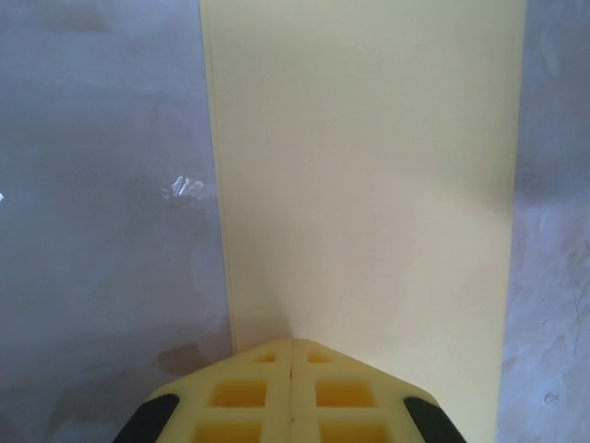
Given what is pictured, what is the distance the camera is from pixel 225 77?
7.6 centimetres

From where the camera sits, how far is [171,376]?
80mm

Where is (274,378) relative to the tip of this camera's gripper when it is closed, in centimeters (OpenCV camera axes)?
(-0.4, -0.5, -2.4)

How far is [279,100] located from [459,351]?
0.355 feet

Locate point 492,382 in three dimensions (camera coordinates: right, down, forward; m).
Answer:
(0.081, 0.063, 0.143)

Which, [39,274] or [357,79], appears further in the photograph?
[357,79]

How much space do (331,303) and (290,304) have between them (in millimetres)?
13

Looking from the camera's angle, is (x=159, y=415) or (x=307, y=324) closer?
(x=159, y=415)

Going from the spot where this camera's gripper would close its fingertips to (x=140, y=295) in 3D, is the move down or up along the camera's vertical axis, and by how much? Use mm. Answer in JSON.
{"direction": "up", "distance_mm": 20}

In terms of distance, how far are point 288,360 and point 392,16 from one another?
8.9cm

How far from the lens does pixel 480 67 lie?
0.11 meters

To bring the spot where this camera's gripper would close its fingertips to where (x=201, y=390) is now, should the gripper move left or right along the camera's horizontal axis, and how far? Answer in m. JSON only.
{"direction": "left", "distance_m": 0.017}

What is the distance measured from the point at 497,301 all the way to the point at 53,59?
0.498ft

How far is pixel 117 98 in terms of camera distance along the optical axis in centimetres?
6.7

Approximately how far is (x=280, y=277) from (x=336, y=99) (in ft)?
0.15

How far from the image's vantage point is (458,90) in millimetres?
109

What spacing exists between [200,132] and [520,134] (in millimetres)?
114

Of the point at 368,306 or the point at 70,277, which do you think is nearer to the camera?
the point at 70,277

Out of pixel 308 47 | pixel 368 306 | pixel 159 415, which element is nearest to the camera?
pixel 159 415

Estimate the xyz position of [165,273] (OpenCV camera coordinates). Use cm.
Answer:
(-2.6, 1.0, 7.6)

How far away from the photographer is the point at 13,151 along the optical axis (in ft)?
0.20

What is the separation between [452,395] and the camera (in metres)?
0.13

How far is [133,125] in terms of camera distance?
0.07 m

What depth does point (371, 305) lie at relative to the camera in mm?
106

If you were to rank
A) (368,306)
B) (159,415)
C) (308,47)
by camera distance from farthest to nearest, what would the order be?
1. (368,306)
2. (308,47)
3. (159,415)

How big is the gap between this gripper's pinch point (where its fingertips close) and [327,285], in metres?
0.02

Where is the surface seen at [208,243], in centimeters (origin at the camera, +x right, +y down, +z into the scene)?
(-1.8, 0.4, 8.0)
